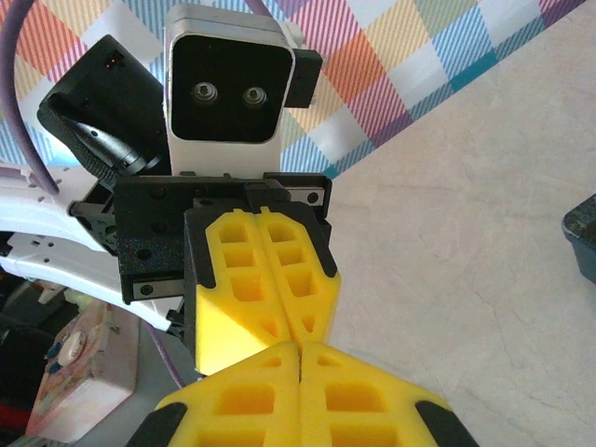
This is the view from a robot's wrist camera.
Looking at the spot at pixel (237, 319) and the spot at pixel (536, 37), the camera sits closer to the spot at pixel (237, 319).
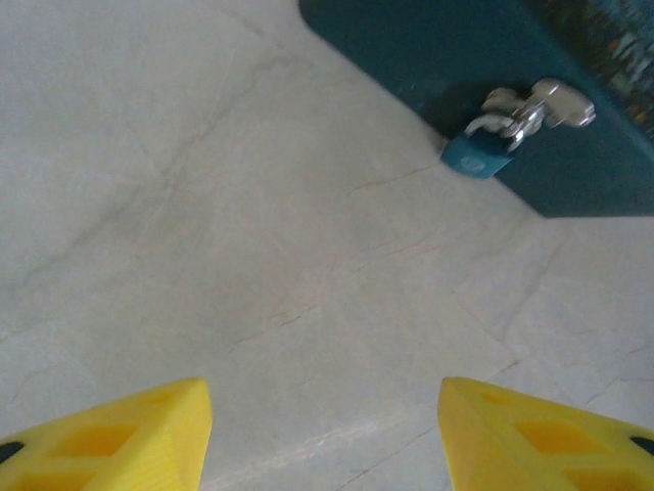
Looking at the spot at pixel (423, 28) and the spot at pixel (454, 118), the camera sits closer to the spot at pixel (423, 28).
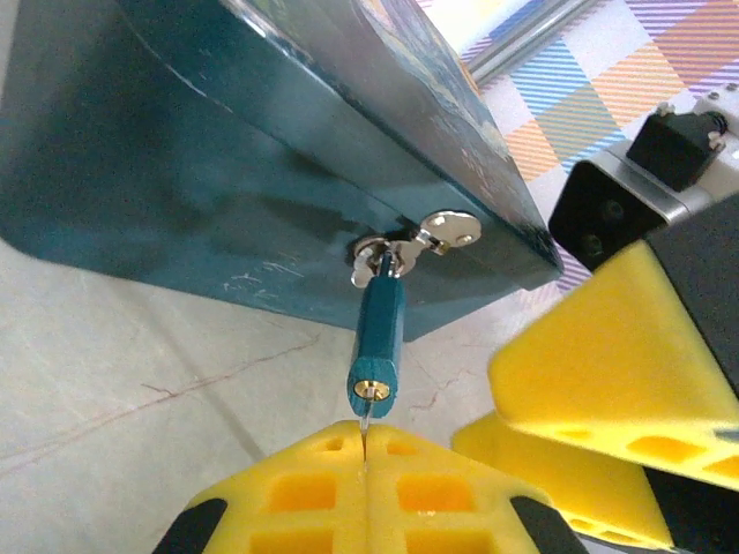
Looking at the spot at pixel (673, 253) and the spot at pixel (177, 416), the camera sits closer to the spot at pixel (673, 253).
